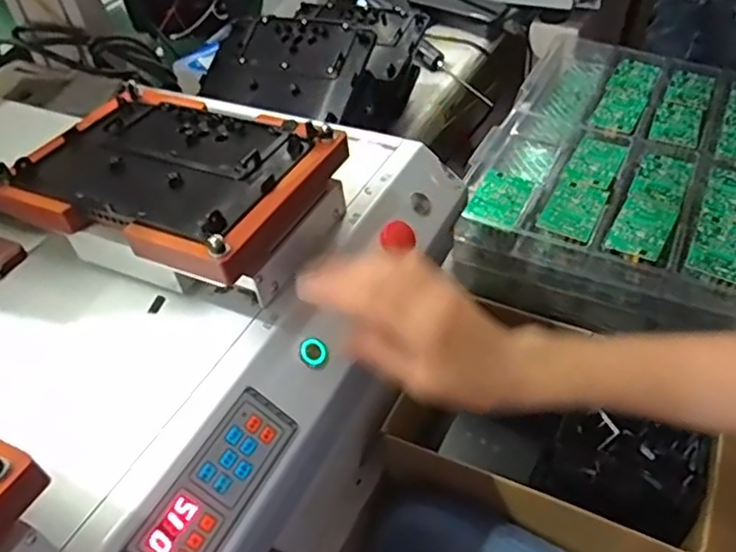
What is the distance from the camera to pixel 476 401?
411mm

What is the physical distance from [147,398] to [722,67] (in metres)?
0.915

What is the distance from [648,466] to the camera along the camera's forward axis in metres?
0.626

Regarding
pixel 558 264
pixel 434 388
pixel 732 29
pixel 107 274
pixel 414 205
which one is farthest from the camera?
pixel 732 29

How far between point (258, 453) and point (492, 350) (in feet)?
0.537

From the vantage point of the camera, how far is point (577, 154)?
791mm

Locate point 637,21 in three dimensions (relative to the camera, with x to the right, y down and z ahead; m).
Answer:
(0.499, -0.473, 1.126)

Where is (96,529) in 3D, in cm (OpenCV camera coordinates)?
(-14.4, 13.5, 34.5)

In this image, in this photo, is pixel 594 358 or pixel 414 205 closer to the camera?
pixel 594 358

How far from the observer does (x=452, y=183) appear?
579 millimetres

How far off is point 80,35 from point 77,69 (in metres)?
0.035

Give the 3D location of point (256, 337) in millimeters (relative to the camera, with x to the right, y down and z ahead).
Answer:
(-75, 42, 432)

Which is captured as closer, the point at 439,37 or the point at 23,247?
the point at 23,247

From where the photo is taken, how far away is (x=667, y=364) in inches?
16.64

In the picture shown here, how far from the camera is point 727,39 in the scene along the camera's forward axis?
2.981 feet

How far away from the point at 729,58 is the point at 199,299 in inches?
35.33

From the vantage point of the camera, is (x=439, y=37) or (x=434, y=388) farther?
(x=439, y=37)

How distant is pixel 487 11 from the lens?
1.084 meters

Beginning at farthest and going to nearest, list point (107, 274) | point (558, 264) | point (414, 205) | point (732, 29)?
point (732, 29)
point (558, 264)
point (414, 205)
point (107, 274)

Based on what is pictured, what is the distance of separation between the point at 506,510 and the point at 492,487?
31 mm

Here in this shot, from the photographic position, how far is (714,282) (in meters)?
0.610

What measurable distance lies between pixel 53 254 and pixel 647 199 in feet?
2.023

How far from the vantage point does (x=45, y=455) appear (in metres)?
0.376
